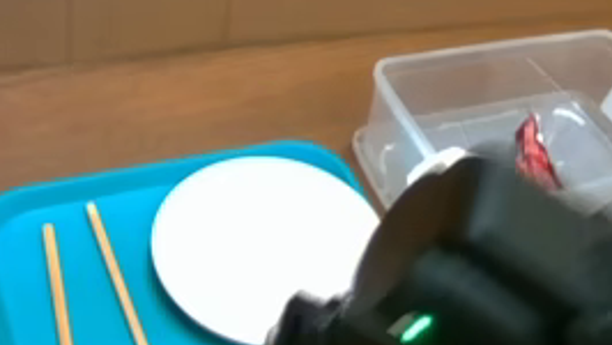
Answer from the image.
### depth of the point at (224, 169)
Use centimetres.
65.5 cm

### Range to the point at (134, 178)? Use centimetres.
64.6 cm

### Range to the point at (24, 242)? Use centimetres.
60.1 cm

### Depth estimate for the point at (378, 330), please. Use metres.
0.230 m

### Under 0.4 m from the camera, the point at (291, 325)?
yes

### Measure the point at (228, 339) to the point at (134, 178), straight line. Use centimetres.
16.8 cm

